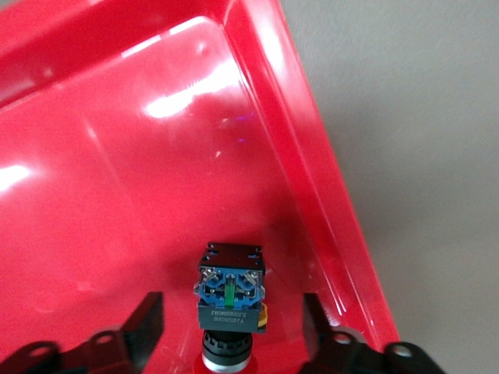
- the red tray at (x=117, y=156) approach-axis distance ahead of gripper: 0.7 centimeters
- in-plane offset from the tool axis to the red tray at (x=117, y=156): 6.3 centimeters left / 8.1 centimeters up
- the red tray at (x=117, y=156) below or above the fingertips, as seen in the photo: above
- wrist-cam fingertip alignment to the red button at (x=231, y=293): 0.0 centimeters left / 0.9 centimeters up
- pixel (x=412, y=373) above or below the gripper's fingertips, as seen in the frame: below
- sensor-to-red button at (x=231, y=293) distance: 15.8 centimeters
